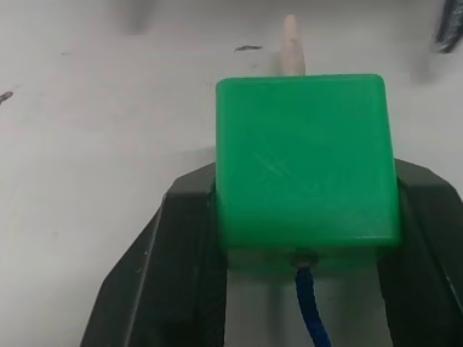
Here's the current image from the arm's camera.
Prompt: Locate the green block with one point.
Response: column 308, row 157

